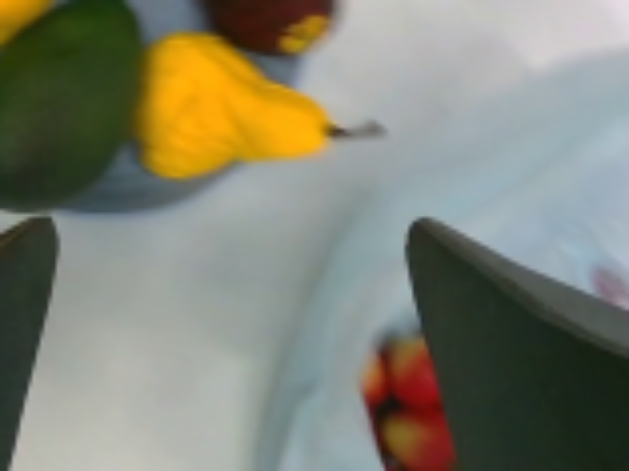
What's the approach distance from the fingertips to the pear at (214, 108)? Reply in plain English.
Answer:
Estimated 8 cm.
